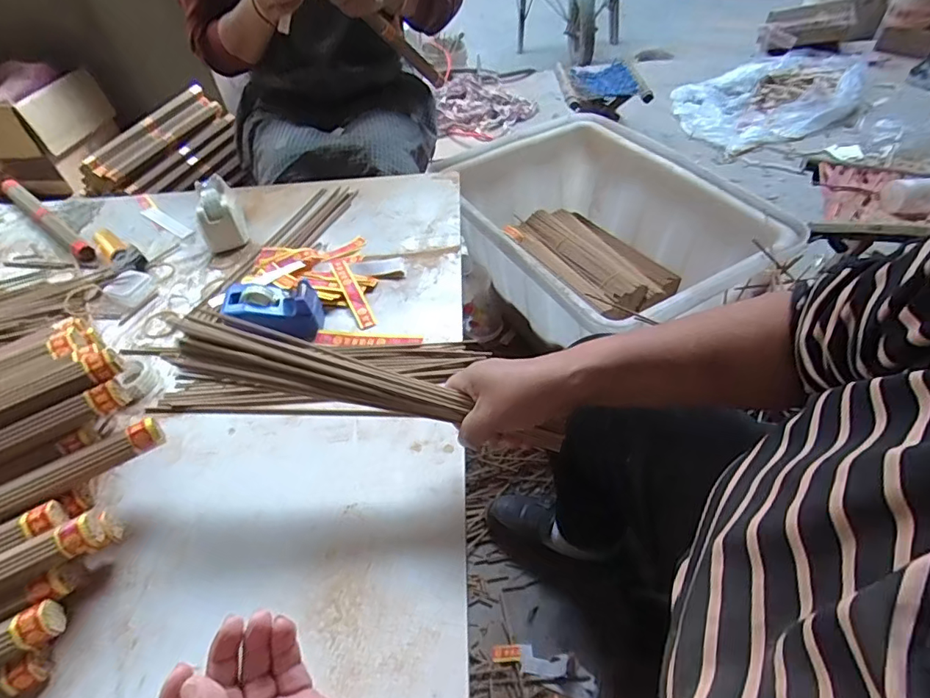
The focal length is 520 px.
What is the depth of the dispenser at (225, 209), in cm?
72.1
